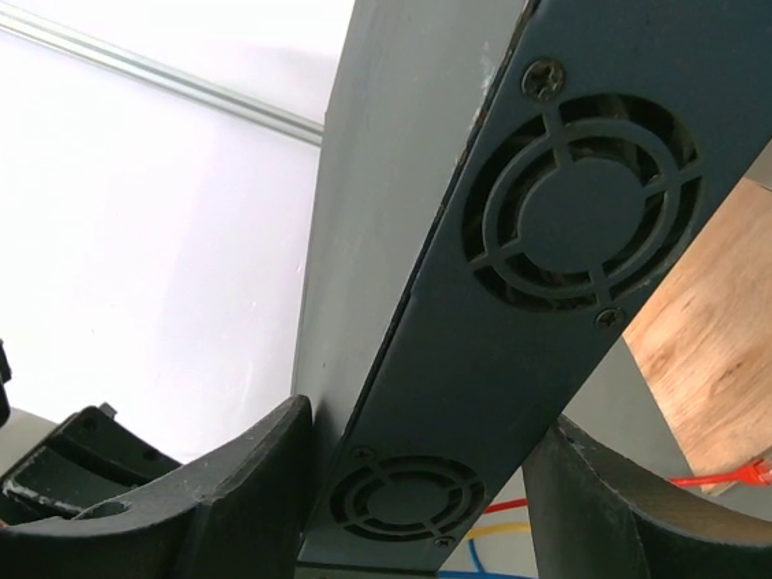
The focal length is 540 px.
Query: Are my fingertips within 0.39 m of the wooden board at 752,341? (yes/no)
Result: yes
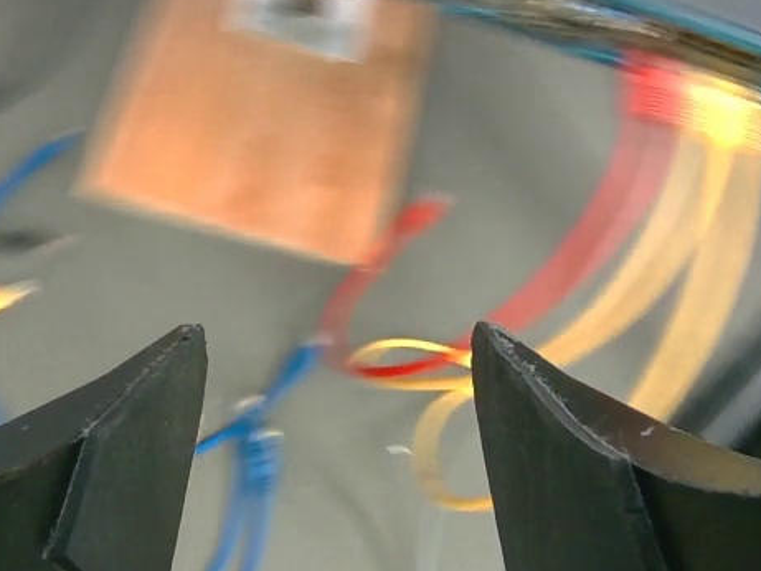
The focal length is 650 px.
Query: Are my fingertips within 0.2 m of the brown wooden board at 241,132? (yes/no)
Result: no
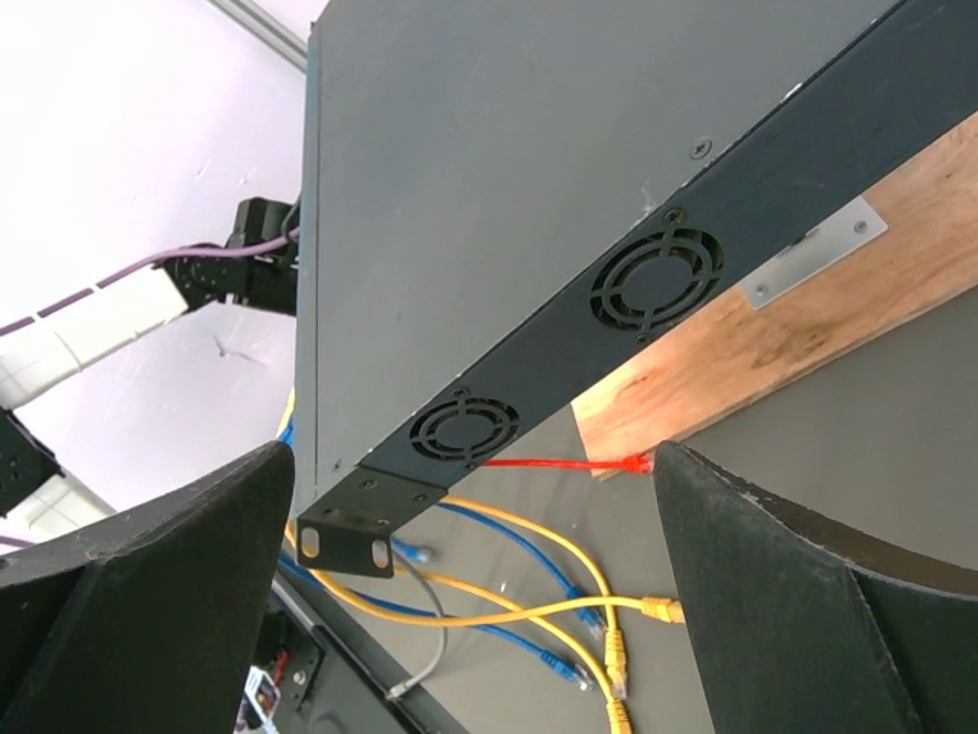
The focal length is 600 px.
Query: Are my fingertips within 0.46 m of the brown wooden board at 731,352? (yes/no)
Result: yes
